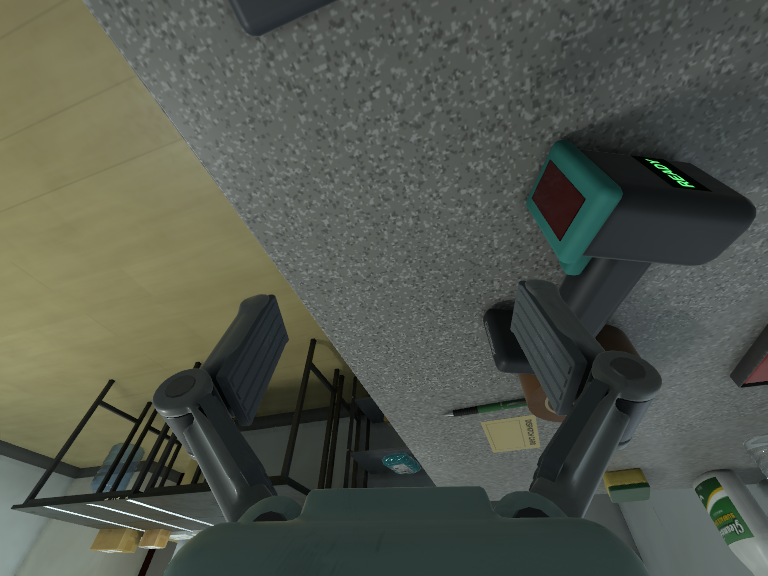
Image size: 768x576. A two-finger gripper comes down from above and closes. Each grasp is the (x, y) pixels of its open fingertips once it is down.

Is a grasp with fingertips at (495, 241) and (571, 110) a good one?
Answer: No

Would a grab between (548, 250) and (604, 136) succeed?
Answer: Yes

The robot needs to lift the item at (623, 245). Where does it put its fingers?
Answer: [[596, 258], [685, 130]]

